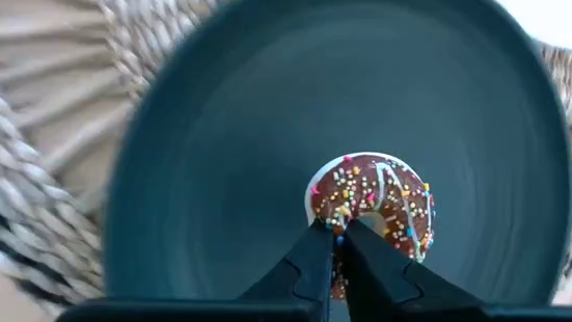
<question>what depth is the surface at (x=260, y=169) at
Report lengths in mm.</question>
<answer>The camera sees the surface at (x=260, y=169) at a depth of 125 mm.</answer>
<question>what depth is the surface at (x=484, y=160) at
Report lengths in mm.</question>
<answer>The camera sees the surface at (x=484, y=160) at a depth of 167 mm.</answer>
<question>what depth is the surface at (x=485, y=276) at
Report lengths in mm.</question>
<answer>The camera sees the surface at (x=485, y=276) at a depth of 164 mm.</answer>
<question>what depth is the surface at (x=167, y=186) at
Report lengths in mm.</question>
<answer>The camera sees the surface at (x=167, y=186) at a depth of 107 mm.</answer>
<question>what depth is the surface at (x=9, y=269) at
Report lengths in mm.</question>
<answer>The camera sees the surface at (x=9, y=269) at a depth of 111 mm.</answer>
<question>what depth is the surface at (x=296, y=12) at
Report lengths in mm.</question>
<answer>The camera sees the surface at (x=296, y=12) at a depth of 116 mm.</answer>
